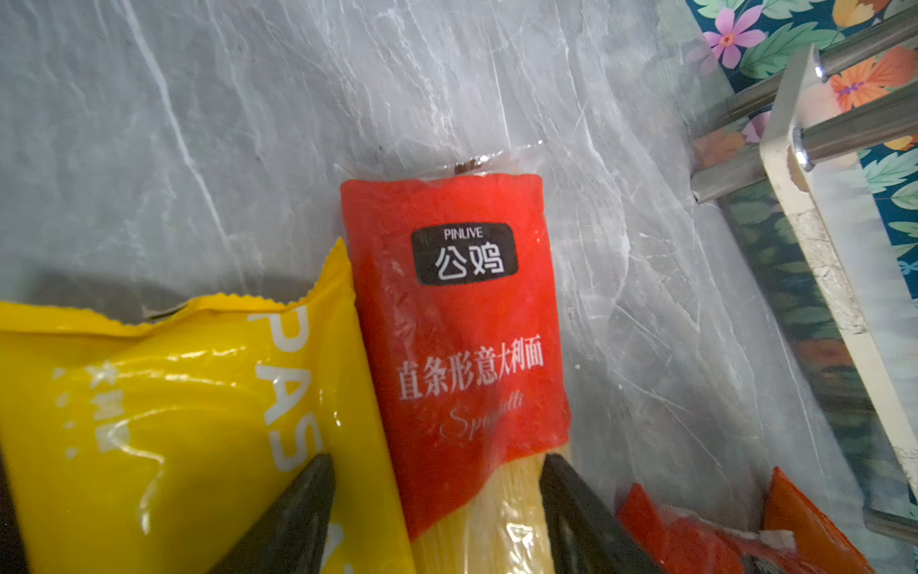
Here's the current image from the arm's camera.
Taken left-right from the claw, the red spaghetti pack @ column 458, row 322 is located 0.5 cm to the right.
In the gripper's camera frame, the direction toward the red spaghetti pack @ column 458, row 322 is up.
